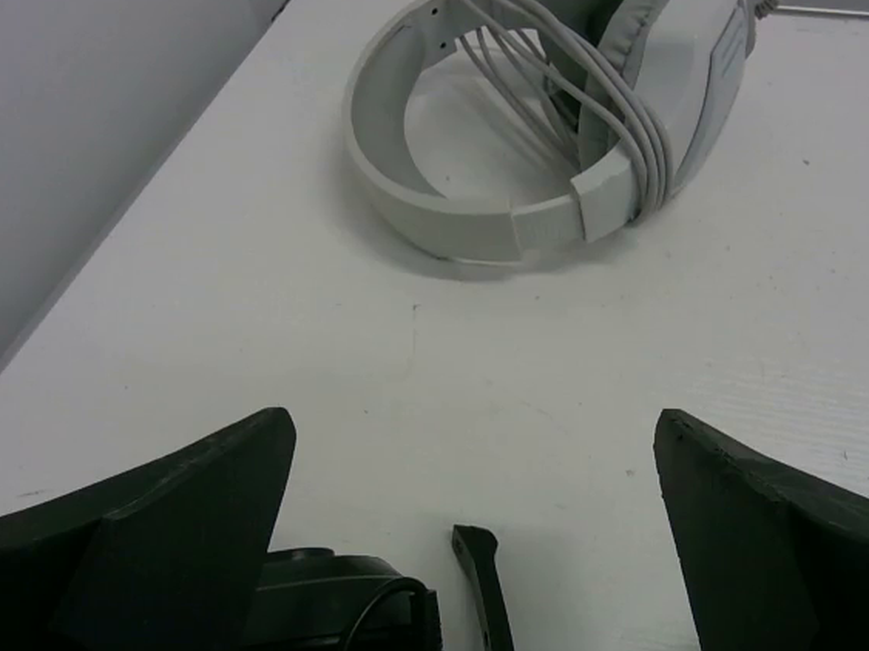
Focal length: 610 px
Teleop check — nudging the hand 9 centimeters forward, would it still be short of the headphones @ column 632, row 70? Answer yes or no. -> Yes
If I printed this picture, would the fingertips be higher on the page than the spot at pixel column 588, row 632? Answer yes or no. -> Yes
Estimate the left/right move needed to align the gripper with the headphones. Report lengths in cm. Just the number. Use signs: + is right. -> 6.4
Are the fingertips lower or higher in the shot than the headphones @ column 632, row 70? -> Lower
